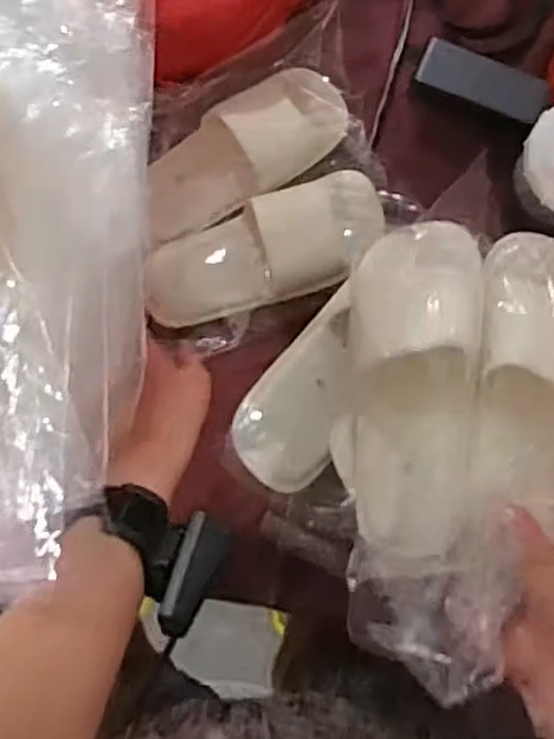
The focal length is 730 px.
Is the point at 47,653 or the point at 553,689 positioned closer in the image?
the point at 47,653

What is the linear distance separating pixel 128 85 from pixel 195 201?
23.5cm

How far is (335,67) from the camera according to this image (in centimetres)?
67.8

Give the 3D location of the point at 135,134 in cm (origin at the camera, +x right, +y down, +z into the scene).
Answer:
(-9.6, -16.1, 48.1)

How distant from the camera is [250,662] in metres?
1.405

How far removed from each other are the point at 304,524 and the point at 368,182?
0.316 meters

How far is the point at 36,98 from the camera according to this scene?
459 mm

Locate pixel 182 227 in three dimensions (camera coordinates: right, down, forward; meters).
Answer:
(-0.094, -0.147, 0.736)

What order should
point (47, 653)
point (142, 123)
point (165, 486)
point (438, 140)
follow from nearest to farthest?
point (47, 653), point (142, 123), point (165, 486), point (438, 140)

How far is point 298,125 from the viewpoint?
694 millimetres

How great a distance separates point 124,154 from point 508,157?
0.373 m

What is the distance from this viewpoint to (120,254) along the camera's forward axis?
0.478m

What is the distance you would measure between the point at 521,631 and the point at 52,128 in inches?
18.15

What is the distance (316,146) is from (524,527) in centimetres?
39.8

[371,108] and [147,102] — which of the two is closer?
[147,102]

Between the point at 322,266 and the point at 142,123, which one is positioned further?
the point at 322,266

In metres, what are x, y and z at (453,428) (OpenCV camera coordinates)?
(0.133, 0.040, 0.559)

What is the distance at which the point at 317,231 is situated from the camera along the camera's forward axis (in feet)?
2.274

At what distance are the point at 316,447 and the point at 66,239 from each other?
0.936 ft

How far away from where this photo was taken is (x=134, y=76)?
1.637 feet

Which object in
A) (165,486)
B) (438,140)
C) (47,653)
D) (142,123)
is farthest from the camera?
(438,140)

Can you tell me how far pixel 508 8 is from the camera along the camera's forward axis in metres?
0.708

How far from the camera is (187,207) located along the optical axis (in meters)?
0.730
